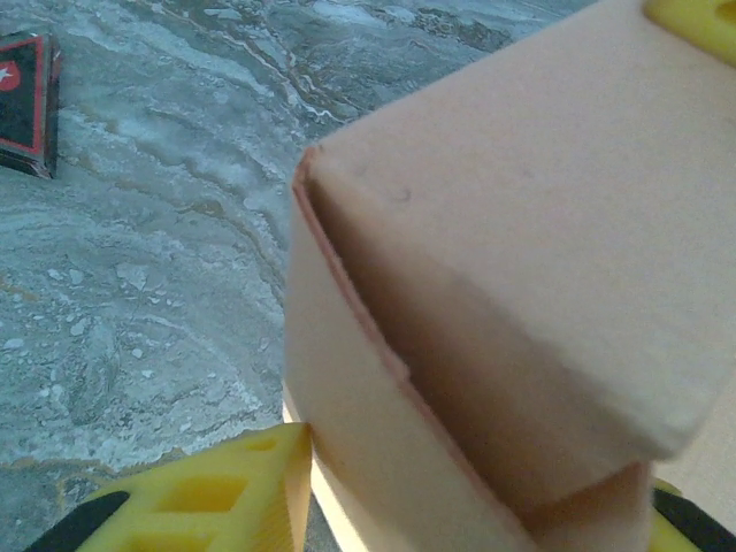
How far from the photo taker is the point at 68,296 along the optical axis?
13.2 centimetres

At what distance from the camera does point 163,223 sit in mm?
151

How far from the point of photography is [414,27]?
0.24m

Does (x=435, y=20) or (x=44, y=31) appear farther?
(x=435, y=20)

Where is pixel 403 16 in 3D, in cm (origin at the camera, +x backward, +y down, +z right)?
(-24.4, -14.2, 1.6)

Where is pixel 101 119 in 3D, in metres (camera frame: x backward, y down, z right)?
(-0.166, -0.059, -0.101)

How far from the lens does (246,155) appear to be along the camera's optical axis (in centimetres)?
17.3

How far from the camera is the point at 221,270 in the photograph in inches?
5.80

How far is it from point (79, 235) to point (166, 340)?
47mm

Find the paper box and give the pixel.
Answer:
(518,265)

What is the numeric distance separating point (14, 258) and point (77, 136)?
0.171 feet

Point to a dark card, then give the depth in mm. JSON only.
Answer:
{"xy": [29, 104], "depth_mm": 153}

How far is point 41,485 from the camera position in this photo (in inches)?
4.29

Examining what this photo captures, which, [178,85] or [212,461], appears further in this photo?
[178,85]

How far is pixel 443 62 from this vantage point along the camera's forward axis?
23.1cm

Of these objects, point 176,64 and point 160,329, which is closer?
point 160,329

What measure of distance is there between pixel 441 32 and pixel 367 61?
5.6 centimetres

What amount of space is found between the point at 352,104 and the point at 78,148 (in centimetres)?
10.9

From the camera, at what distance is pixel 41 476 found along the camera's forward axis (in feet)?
0.36
